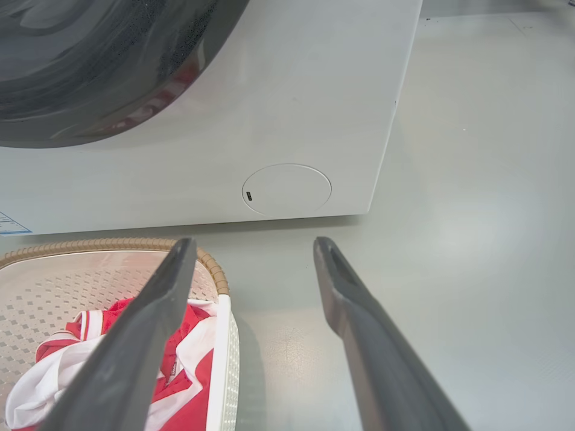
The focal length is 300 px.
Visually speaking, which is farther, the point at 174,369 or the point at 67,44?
the point at 174,369

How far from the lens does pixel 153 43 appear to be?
0.195m

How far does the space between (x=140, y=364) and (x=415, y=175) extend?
0.470m

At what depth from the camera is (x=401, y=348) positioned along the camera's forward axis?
0.067 metres

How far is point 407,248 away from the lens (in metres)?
0.389

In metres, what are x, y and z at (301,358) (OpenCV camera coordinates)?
(0.017, 0.160, 0.320)

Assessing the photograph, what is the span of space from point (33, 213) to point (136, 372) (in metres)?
0.443

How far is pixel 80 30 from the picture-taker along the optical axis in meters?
0.188

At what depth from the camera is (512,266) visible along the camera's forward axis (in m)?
0.361

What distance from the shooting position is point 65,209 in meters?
0.369

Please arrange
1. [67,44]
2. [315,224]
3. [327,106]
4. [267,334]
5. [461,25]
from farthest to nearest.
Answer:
[461,25] > [315,224] > [267,334] > [327,106] > [67,44]

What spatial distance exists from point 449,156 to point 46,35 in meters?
0.502

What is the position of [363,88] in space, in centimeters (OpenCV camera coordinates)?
(6.3, -10.4, 25.8)

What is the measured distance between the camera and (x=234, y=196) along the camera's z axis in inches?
14.40

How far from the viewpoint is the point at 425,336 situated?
1.056 ft

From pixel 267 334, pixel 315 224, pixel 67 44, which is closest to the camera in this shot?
pixel 67 44

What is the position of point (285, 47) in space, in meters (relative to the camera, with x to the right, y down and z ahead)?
(-0.002, -0.125, 0.230)

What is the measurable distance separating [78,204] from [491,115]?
2.128 ft

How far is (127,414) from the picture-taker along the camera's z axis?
5.4 centimetres

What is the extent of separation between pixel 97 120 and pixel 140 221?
0.191m

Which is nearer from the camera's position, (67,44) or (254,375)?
(67,44)

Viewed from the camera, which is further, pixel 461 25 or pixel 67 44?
pixel 461 25

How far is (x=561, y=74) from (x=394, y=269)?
1.764 ft
